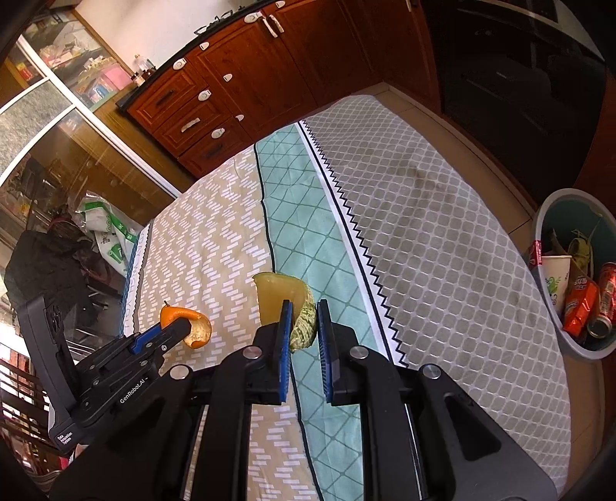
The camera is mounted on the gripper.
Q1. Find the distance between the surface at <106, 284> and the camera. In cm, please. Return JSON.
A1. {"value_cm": 134.7}

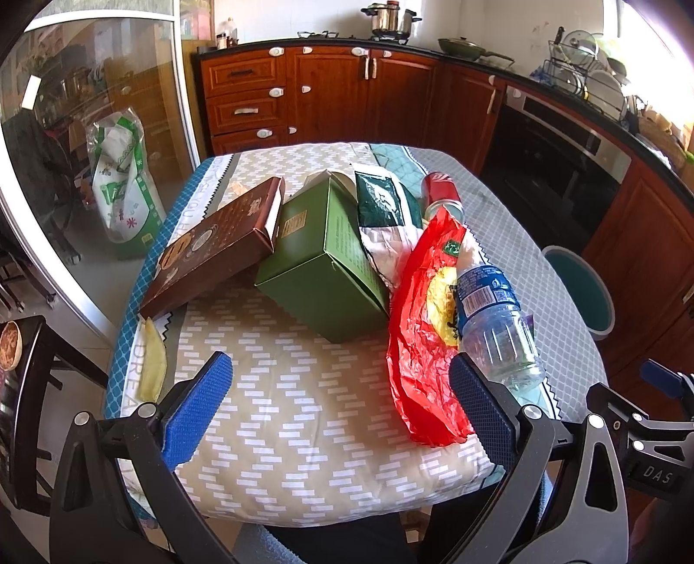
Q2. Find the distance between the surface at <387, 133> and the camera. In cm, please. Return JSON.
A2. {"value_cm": 131.9}

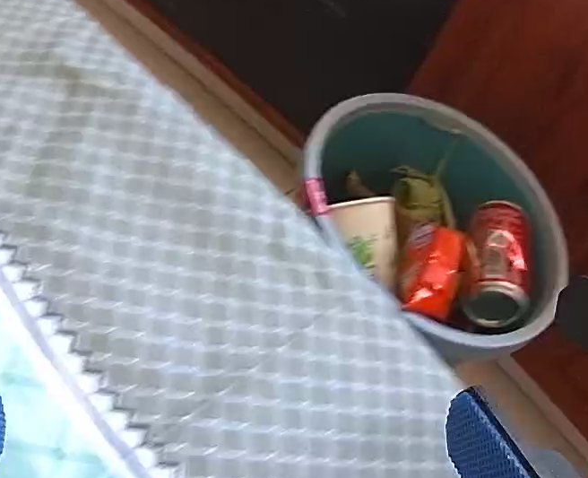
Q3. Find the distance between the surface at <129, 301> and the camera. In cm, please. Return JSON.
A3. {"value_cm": 22.8}

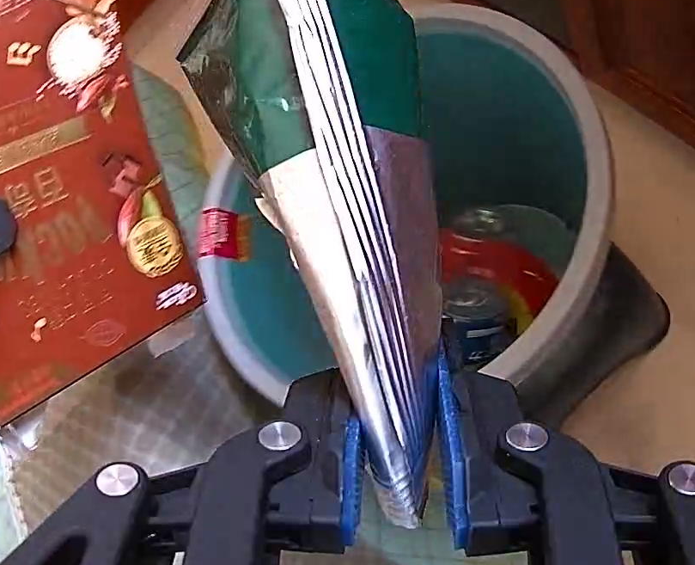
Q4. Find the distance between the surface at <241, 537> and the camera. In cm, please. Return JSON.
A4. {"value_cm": 6.2}

